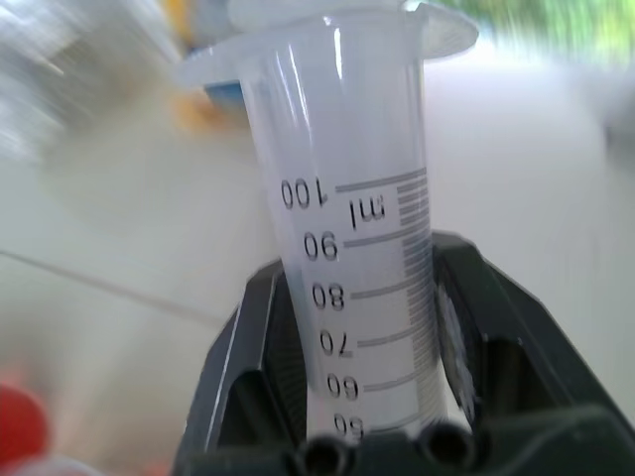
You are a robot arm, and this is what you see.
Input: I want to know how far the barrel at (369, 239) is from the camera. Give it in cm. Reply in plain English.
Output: Somewhere near 7.1 cm.
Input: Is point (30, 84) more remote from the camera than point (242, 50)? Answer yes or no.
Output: yes
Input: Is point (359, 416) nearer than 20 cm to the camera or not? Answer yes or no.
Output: yes
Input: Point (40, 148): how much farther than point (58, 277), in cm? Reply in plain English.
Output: 6.6 cm, approximately.
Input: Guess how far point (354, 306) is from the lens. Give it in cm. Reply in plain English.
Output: Around 7.5 cm.
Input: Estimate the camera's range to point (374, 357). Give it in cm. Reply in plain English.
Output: Its depth is about 7.8 cm.
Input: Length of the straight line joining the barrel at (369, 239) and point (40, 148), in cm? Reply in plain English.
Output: I'd say 36.8 cm.
